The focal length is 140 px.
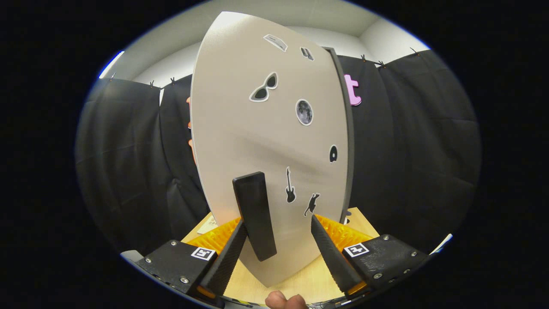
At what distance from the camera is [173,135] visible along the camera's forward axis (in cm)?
88.1

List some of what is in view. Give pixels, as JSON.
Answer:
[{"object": "wooden table", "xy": [308, 281]}, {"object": "guitar", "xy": [291, 196]}, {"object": "moon", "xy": [304, 112]}, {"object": "black door handle", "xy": [254, 215]}, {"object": "shoe cabinet door", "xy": [265, 141]}]

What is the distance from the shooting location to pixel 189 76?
2.679ft

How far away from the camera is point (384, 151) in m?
0.835

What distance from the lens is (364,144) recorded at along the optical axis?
851 millimetres

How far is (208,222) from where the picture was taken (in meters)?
0.652

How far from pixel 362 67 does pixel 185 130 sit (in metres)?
1.513

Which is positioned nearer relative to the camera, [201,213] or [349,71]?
[349,71]

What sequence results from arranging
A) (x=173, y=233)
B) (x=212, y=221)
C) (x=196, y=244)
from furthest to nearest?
(x=173, y=233) > (x=212, y=221) > (x=196, y=244)

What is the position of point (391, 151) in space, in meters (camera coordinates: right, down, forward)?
(0.867, -0.078, 0.823)

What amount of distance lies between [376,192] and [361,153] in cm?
40.8

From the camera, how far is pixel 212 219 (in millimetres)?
694

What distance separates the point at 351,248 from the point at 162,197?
1.259 metres

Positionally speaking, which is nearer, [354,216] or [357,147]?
[354,216]

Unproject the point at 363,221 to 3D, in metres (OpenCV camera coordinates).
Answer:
(0.491, 0.409, 0.633)

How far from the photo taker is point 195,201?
0.984 meters

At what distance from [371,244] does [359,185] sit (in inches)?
39.81

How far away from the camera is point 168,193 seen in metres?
0.853
